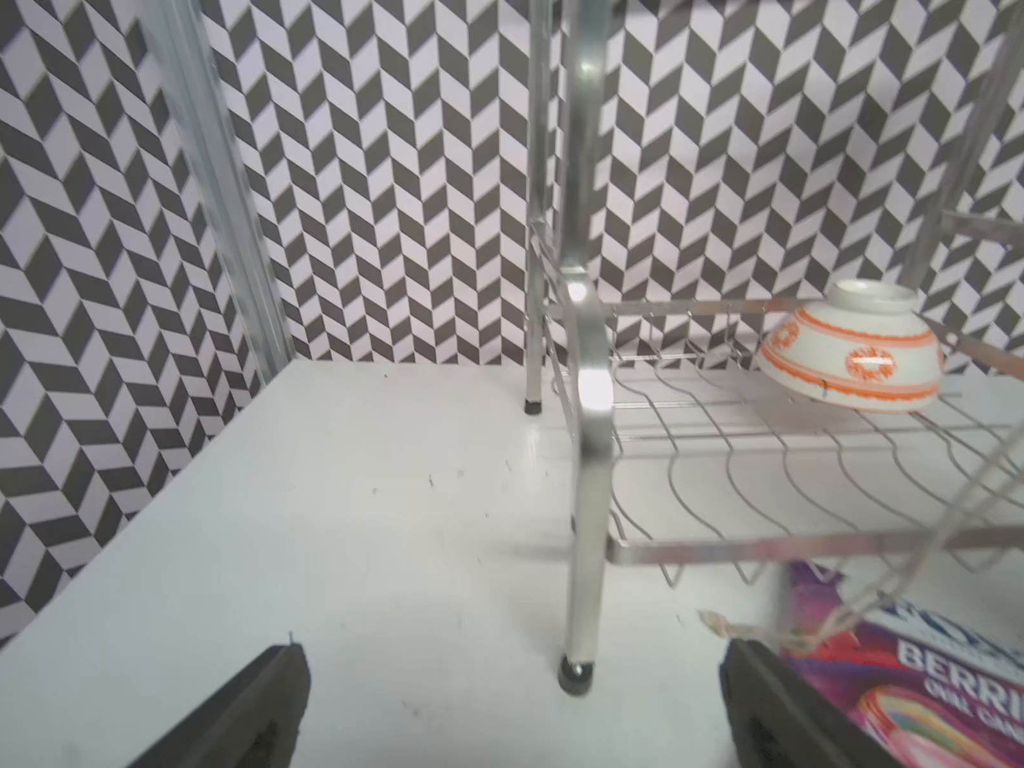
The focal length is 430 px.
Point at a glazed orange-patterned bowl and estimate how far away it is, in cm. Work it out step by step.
Pixel: (855, 353)
Edges: (842, 405), (864, 279)
Apparent span = sqrt((864 - 842)^2 + (405 - 279)^2) = 128 px
Real span: about 9.0 cm
Depth = focal length * real span / apparent span = 430 * 9.0 / 128 = 30.2 cm
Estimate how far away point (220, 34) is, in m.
0.39
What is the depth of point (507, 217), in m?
0.44
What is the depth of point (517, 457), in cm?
35.8
